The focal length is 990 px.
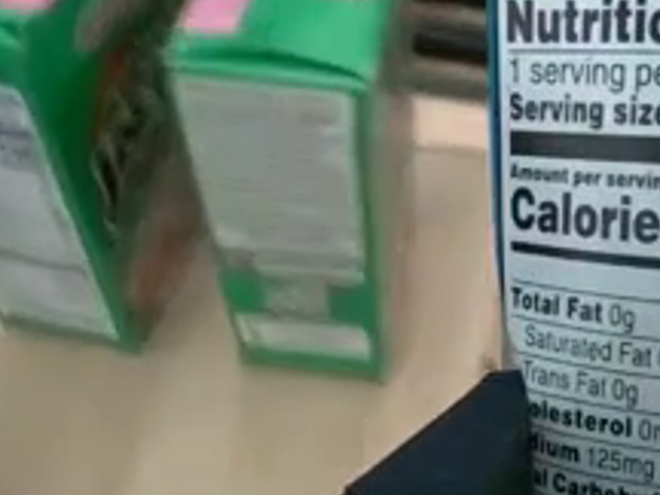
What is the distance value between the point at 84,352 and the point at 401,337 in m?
0.094

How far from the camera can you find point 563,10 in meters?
0.091

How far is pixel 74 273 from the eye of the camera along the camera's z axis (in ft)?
0.956

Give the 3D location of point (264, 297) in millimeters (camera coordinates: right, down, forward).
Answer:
(-16, 13, 274)

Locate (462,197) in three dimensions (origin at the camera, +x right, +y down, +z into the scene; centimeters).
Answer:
(4.7, -1.8, 34.9)

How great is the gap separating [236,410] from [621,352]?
22.1cm

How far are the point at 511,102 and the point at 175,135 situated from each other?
214 mm

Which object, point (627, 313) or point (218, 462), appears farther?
point (218, 462)

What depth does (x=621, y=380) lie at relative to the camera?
0.093m

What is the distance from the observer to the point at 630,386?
0.303 feet

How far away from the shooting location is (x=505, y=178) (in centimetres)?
9.8

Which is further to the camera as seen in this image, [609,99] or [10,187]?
[10,187]

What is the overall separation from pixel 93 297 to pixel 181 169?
0.147 feet

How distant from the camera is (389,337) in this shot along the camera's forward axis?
298 mm

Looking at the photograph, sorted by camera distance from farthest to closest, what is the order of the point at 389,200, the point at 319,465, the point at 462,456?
the point at 319,465 > the point at 389,200 > the point at 462,456

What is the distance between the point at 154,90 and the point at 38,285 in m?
0.065

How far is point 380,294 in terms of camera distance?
0.269 metres

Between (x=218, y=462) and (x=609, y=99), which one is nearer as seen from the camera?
(x=609, y=99)

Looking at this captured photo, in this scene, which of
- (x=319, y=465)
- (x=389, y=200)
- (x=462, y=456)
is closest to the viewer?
(x=462, y=456)

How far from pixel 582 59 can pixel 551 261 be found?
0.065 feet

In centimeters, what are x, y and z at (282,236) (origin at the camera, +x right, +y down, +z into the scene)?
(-1.0, -0.3, 25.2)

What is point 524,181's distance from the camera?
0.096 m

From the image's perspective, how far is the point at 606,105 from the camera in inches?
3.52
